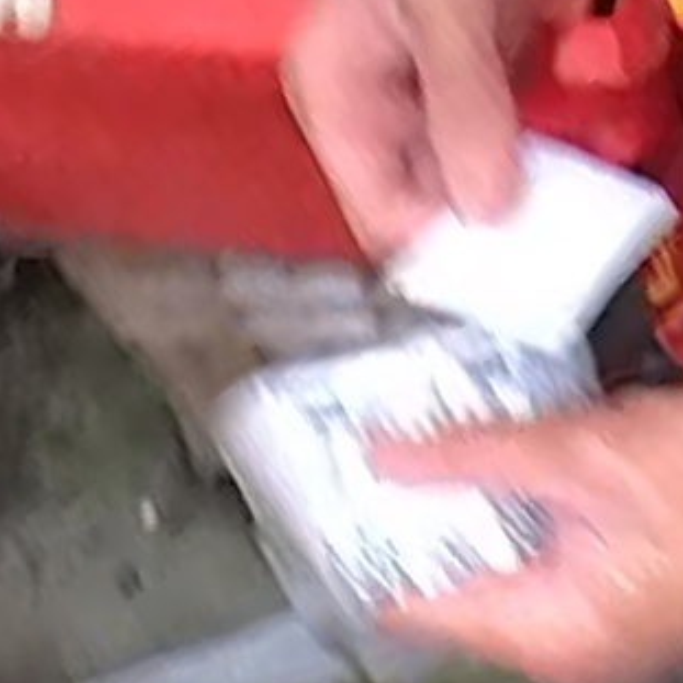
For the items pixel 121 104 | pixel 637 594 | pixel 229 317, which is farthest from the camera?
pixel 229 317

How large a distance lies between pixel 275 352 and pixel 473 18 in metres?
0.65

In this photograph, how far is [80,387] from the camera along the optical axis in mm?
1390

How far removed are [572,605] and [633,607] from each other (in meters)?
0.01

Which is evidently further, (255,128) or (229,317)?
(229,317)

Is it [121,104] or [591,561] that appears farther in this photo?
[121,104]

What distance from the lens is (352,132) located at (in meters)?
0.35

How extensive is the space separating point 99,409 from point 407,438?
1.06 metres

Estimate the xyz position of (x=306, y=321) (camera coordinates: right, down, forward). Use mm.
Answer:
(-21, -13, 958)

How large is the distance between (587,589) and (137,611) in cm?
101.3

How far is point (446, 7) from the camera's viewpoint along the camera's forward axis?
1.111 feet

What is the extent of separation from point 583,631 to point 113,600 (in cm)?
100.1

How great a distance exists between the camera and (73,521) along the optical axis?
4.279 feet

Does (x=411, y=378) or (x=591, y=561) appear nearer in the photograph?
(x=591, y=561)

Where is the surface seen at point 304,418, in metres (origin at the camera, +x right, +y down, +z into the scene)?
(-0.009, 0.018, 0.377)

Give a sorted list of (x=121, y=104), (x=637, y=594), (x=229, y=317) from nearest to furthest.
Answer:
1. (x=637, y=594)
2. (x=121, y=104)
3. (x=229, y=317)

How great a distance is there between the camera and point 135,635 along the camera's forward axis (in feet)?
4.29

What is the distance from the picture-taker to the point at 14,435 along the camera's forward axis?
136.4 centimetres

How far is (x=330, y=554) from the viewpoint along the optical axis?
1.182 feet

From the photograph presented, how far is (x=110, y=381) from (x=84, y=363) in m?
0.03

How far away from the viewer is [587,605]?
33.3 centimetres

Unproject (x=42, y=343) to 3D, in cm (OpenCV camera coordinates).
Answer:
(-25.6, 0.0, 136.4)

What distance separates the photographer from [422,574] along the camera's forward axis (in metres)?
0.35
